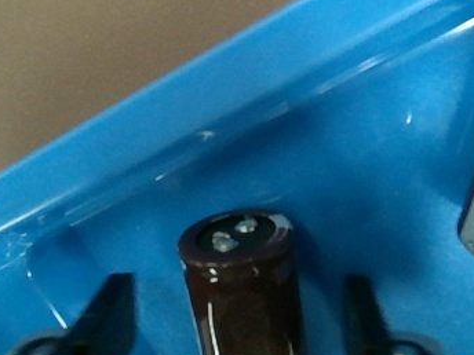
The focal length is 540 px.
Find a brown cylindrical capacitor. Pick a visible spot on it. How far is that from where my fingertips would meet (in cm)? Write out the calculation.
Where the fingertips would meet: at (238, 317), depth ≈ 16.4 cm
Brown cylindrical capacitor: at (247, 318), depth ≈ 13.0 cm
Forward = object depth - fingertip depth = 13.0 - 16.4 = -3.4 cm
Right of the fingertips ≈ 0.4 cm
Down from the fingertips ≈ -1.3 cm
Straight-line distance = √(forward² + right² + down²) = √((-3.4)² + 0.4² + (-1.3)²) = 3.7 cm
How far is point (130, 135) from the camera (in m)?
0.118
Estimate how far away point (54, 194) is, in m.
0.125
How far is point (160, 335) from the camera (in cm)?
16.8
